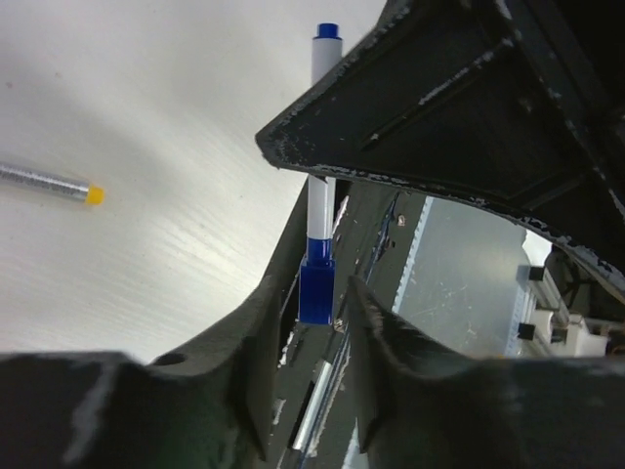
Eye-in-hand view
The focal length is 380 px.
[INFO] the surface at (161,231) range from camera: 21.7 cm
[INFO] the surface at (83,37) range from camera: 18.6 cm
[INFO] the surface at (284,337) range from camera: 28.6 cm
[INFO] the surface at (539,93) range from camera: 8.9 cm
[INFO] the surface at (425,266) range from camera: 42.5 cm
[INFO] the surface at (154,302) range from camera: 21.5 cm
